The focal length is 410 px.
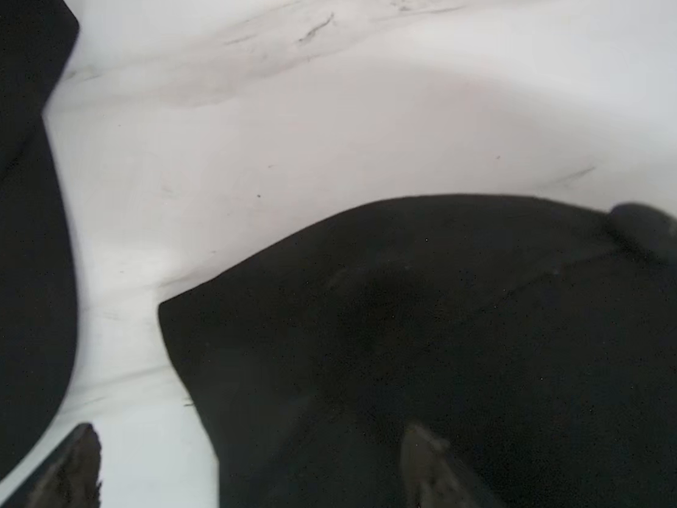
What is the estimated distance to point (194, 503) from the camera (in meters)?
0.16

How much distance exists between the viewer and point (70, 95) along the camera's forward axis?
162mm

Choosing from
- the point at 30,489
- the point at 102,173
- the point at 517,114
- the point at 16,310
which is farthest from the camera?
the point at 517,114

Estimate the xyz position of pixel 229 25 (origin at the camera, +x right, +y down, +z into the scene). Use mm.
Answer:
(-51, -100, 178)

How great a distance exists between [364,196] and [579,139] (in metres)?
0.10

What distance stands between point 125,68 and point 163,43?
21 millimetres

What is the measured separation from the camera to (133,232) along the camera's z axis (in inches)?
6.42

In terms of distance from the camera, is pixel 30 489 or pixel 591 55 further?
pixel 591 55

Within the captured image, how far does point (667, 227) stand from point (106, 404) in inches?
7.16

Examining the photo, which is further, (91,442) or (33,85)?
(33,85)

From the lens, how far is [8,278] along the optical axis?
0.14 meters

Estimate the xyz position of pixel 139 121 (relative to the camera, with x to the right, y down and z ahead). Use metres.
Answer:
(-0.089, -0.056, 0.167)

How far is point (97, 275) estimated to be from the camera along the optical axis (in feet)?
0.52

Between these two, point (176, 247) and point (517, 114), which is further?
point (517, 114)

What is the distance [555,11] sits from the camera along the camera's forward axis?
0.667 feet

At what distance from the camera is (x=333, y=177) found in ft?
0.59

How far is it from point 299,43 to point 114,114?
0.09m

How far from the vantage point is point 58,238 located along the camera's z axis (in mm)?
151

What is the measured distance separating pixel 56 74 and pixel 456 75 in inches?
7.07

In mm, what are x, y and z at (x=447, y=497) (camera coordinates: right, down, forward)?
(18, 41, 84)

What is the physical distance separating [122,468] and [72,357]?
4.6 cm

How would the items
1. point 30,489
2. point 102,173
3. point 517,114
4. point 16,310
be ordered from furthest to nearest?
point 517,114 → point 102,173 → point 16,310 → point 30,489

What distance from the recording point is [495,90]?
0.640ft
